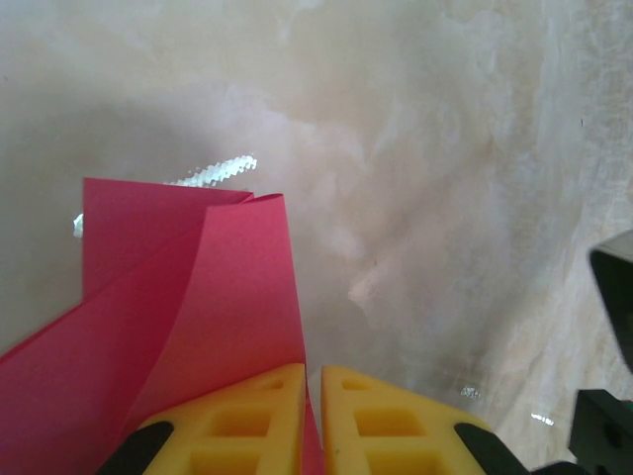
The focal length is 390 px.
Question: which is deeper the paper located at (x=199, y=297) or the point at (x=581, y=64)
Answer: the point at (x=581, y=64)

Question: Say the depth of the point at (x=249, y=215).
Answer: ~8.2 cm

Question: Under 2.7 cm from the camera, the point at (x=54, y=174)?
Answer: nope

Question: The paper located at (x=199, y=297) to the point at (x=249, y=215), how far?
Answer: ~2.0 cm

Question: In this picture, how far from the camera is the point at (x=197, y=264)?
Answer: ~7.5 cm

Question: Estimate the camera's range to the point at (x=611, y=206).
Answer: ~27.6 cm

